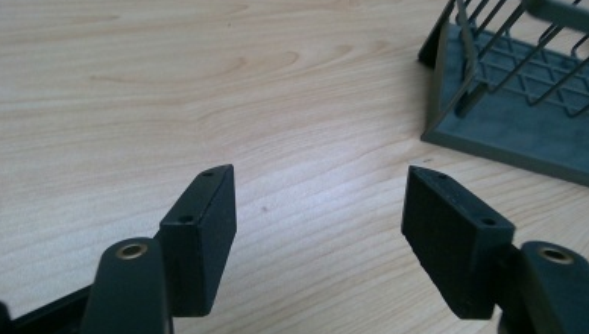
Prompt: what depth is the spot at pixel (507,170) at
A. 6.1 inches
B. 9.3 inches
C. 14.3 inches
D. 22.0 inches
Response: B

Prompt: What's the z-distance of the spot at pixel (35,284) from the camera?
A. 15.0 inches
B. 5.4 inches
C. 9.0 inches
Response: B

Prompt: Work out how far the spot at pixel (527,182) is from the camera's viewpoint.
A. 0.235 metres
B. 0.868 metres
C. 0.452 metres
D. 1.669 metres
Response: A

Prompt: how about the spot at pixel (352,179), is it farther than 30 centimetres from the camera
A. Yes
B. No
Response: B

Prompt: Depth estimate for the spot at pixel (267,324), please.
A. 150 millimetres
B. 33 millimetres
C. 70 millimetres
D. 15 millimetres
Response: A

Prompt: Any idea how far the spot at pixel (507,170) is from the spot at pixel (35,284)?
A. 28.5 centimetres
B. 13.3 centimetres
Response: A

